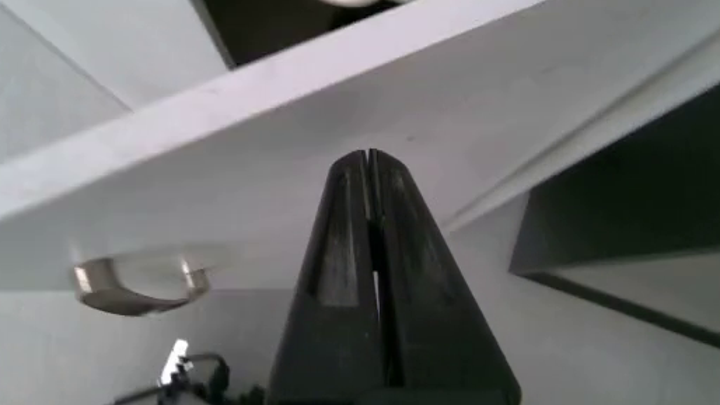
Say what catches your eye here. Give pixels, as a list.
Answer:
- metal handle [128, 300]

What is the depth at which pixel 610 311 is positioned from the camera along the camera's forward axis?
1.013 meters

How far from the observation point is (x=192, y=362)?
0.919m

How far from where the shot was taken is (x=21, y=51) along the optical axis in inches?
34.96

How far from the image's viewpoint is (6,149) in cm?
86.1

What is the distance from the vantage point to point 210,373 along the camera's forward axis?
35.64 inches
